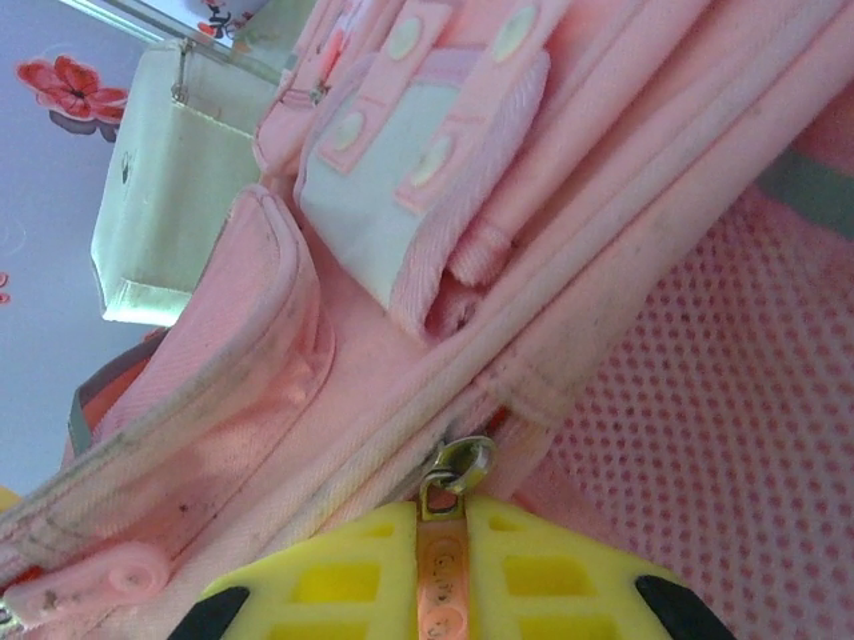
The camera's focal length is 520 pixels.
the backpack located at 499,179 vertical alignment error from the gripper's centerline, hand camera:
5.4 centimeters up
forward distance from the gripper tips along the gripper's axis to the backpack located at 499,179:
4.0 centimeters
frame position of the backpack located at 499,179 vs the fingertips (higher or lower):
Higher
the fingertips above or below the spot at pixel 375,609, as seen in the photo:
Above
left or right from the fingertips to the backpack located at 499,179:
Right
